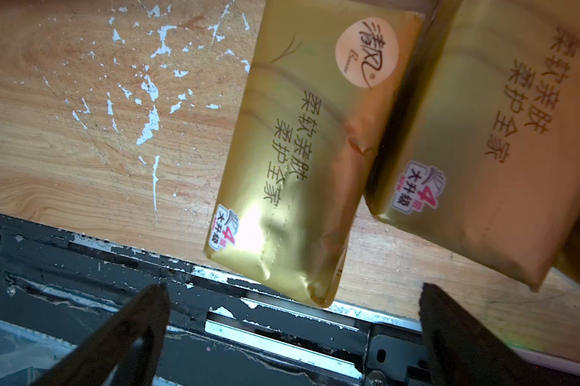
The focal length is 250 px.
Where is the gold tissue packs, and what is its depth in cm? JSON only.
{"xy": [307, 146], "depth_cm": 13.0}
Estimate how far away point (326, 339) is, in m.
0.22
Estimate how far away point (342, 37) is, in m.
0.13
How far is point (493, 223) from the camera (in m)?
0.12
